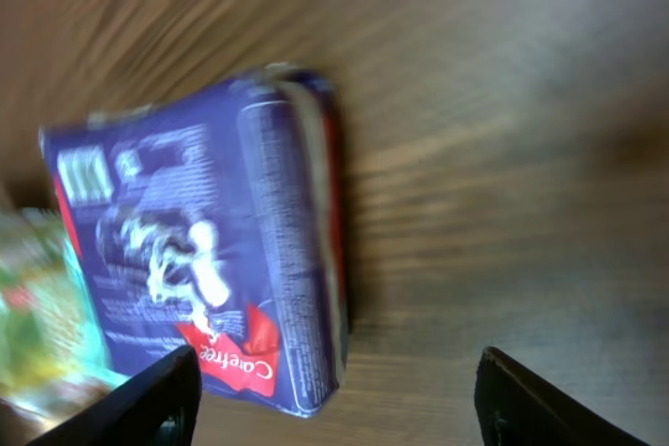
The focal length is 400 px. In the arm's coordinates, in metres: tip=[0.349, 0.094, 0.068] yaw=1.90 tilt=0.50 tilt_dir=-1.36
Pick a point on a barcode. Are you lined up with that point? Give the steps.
Barcode: at (87, 185)
Going straight down, the gripper lands at: (434, 244)
Offset right in the picture ≈ -0.128 m
Offset up in the picture ≈ 0.022 m
Picture right, in the arm's axes = (cos(yaw), sin(yaw)) = (cos(1.90), sin(1.90)) = (-0.323, 0.946)
Picture up, in the arm's axes = (-sin(yaw), cos(yaw)) = (-0.946, -0.323)
Move = offset right × picture right + offset up × picture up = -0.128 × (-0.323, 0.946) + 0.022 × (-0.946, -0.323) = (0.021, -0.128) m
New position = tip + move = (0.349, 0.094) + (0.021, -0.128) = (0.370, -0.034) m
Length of the move = √(0.021² + (-0.128)²) = 0.130 m
Lined up (within 0.02 m)? 0.130 ≥ 0.02, so no
